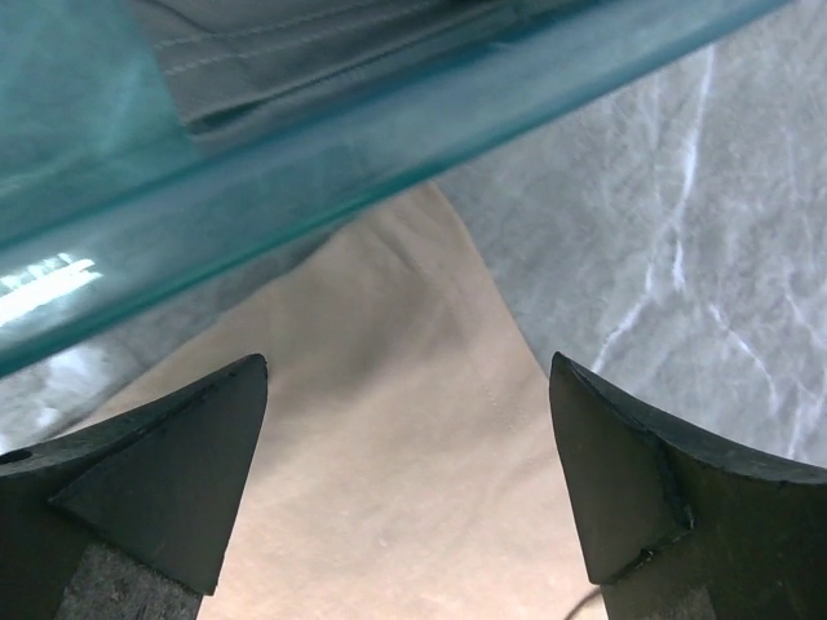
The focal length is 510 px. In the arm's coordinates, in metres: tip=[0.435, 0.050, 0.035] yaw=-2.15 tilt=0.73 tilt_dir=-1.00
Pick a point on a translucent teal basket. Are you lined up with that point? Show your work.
Translucent teal basket: at (388, 142)
Spot straight below the gripper: (385, 348)
Offset right in the image ≈ 0.001 m
Offset up in the image ≈ 0.066 m
Image right, in the arm's axes = (cos(yaw), sin(yaw)) = (cos(-2.15), sin(-2.15)) = (-0.547, -0.837)
Image up, in the arm's axes = (-sin(yaw), cos(yaw)) = (0.837, -0.547)
Move = offset right * image right + offset up * image up = 0.001 * (-0.547, -0.837) + 0.066 * (0.837, -0.547) = (0.055, -0.037) m
Target = tip + move = (0.435, 0.050) + (0.055, -0.037) = (0.490, 0.013) m
Length of the move = sqrt(0.055^2 + (-0.037)^2) = 0.066 m
Lined up (within 0.02 m)? 0.066 >= 0.02, so no
